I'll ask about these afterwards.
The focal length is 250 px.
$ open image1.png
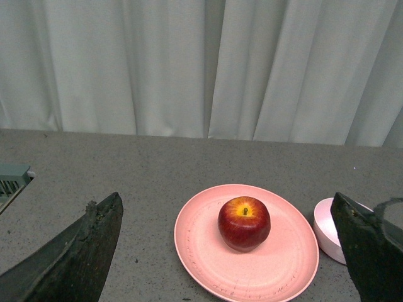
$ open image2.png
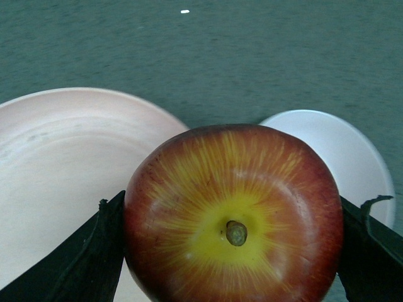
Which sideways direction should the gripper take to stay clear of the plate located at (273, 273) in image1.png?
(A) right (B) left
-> B
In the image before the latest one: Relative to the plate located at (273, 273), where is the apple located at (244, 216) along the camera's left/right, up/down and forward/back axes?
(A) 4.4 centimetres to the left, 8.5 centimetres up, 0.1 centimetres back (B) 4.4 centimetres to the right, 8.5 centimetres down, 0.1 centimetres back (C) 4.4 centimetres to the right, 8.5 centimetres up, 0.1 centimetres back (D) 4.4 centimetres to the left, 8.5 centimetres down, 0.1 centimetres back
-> A
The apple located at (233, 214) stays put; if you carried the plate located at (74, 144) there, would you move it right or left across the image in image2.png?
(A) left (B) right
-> B
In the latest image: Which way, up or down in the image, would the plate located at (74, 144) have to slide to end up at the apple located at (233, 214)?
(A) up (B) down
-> B
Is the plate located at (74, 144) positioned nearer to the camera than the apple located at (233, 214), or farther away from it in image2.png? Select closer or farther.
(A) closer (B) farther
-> B
